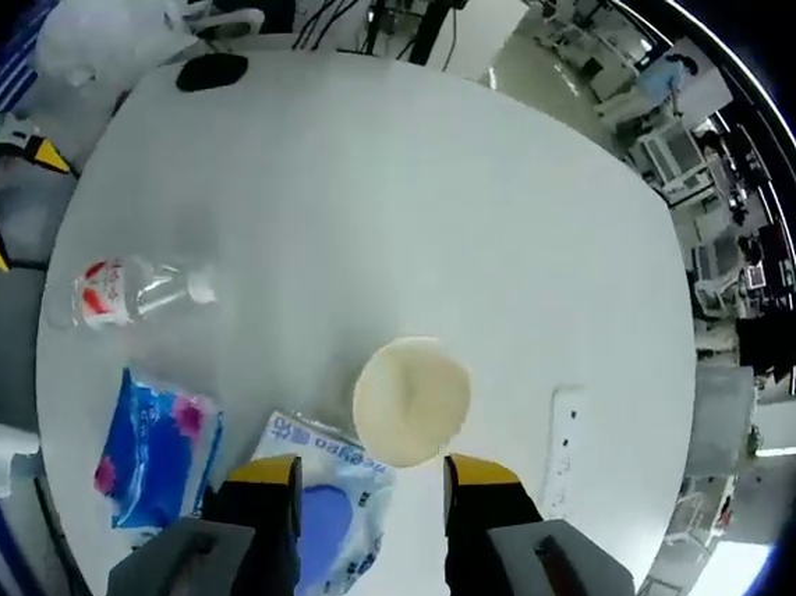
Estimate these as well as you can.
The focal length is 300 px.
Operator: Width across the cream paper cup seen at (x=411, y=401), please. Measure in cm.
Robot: 6.9 cm
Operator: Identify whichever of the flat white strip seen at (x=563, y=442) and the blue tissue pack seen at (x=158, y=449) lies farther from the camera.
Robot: the flat white strip
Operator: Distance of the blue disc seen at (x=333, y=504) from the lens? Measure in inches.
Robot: 7.8 in
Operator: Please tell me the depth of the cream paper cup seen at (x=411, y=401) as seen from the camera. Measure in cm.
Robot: 15.8 cm
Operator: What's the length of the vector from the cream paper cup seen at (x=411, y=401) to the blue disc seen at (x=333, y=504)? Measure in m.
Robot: 0.116 m
